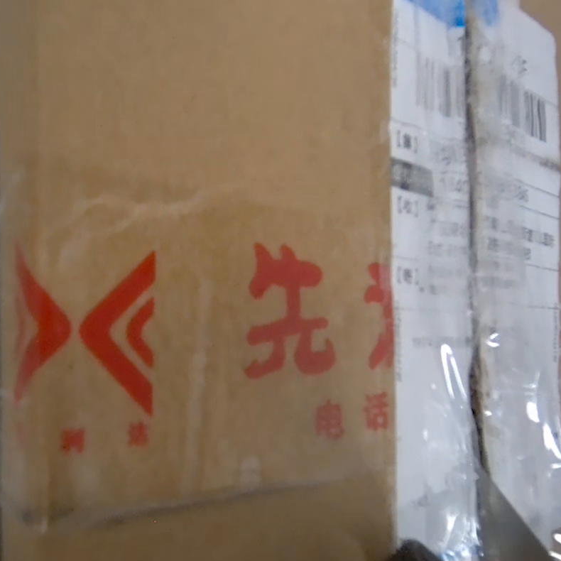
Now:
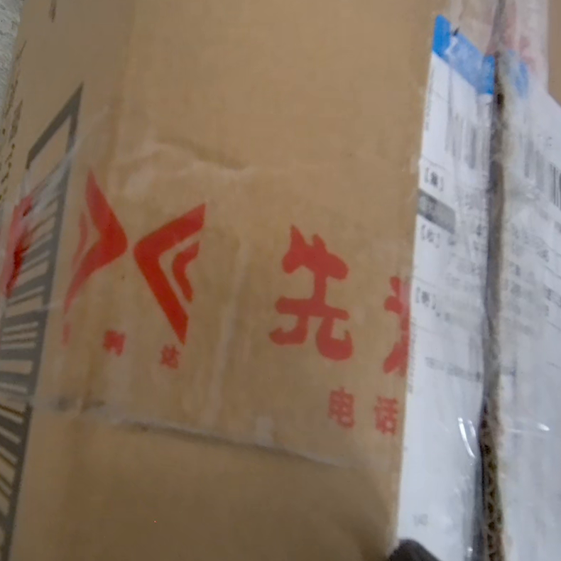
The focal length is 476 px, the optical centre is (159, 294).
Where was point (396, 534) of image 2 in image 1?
moved
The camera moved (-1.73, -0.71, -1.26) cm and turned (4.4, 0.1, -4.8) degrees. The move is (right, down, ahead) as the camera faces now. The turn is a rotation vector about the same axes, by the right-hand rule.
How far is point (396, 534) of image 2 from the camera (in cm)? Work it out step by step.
Same point in image 1: it moved, so can't triangulate
Depth ≈ 9.3 cm
